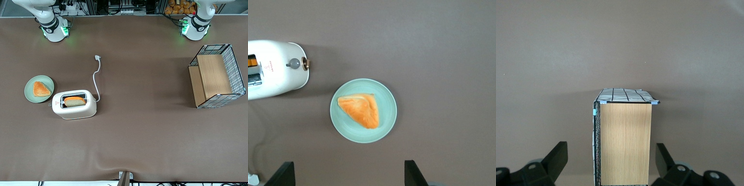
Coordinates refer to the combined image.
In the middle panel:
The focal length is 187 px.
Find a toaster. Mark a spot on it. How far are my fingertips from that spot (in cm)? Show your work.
Where the fingertips would meet: at (351, 159), depth ≈ 15.5 cm
Toaster: at (279, 76), depth ≈ 40.8 cm
Ahead = object depth − fingertip depth = 40.8 − 15.5 = 25.3 cm
Right of the fingertips ≈ -17.4 cm
Down from the fingertips ≈ -9.6 cm
Distance = √(ahead² + right² + down²) = √(25.3² + (-17.4)² + (-9.6)²) = 32.2 cm
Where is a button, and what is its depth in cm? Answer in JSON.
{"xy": [304, 63], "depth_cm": 51.9}
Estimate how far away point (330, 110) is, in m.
0.586
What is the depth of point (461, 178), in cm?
60.7
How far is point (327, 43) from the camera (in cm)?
54.8
